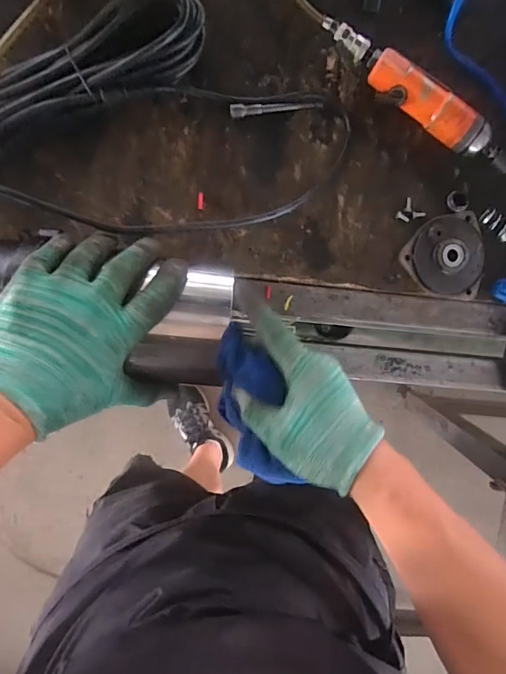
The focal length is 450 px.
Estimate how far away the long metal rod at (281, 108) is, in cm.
46.4
